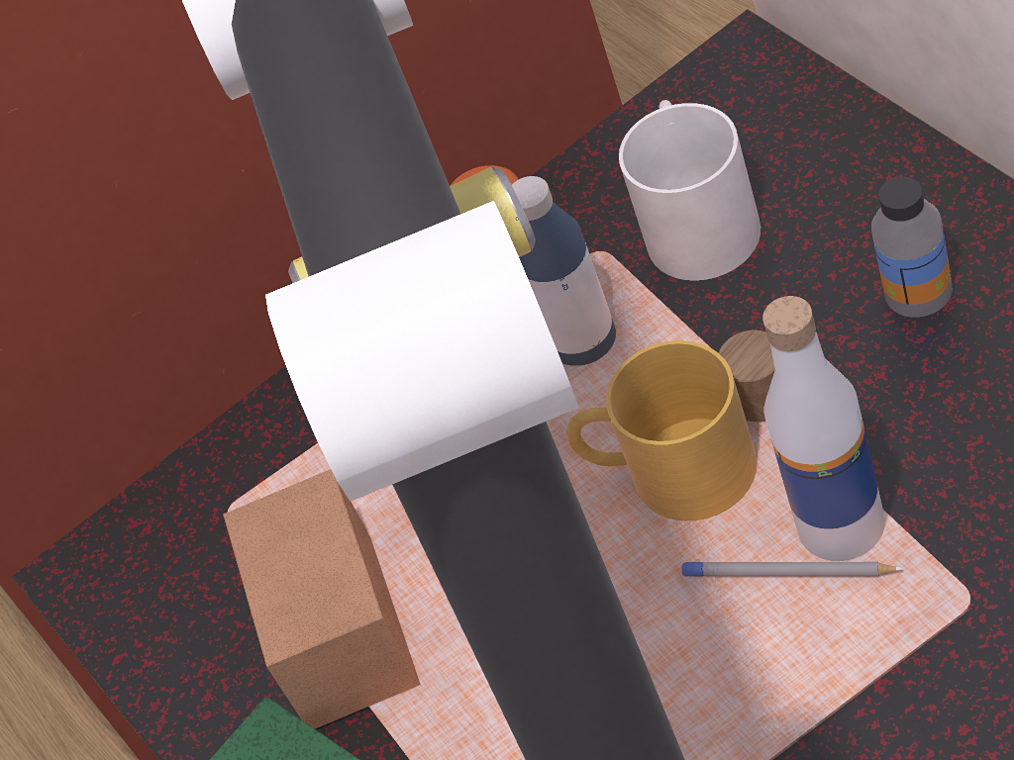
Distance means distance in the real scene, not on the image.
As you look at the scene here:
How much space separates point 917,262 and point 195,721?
0.603 meters

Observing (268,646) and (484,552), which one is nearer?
(484,552)

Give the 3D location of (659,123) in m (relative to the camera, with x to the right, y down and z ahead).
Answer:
(0.114, -0.193, 1.718)

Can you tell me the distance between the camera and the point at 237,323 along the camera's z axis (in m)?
2.145

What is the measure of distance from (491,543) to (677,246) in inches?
32.10

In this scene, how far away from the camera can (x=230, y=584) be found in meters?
1.672

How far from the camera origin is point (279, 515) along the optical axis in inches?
62.17

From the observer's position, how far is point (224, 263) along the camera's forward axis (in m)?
2.094

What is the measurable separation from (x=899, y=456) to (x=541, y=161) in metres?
0.784

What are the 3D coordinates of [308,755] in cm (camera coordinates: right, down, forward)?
(-13.3, 25.1, 152.7)

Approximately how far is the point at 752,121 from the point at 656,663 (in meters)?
0.499

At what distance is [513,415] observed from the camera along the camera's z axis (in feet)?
2.858

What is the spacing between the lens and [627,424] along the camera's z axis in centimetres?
160.5

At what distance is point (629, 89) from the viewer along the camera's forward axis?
9.952 feet

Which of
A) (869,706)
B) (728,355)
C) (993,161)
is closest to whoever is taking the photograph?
(869,706)

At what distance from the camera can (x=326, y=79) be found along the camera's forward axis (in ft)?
3.221

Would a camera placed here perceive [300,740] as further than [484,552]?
Yes
